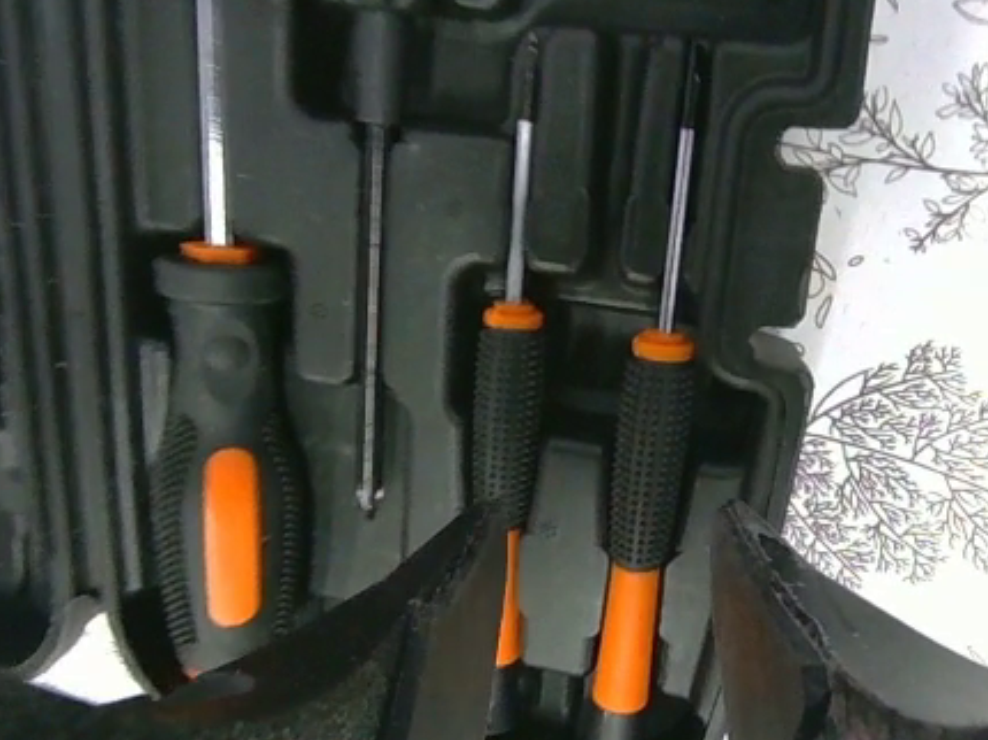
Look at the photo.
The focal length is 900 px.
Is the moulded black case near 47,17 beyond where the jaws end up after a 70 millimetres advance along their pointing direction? yep
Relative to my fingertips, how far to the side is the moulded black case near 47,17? 10.8 centimetres to the left
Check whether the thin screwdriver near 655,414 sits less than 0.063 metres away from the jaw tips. yep
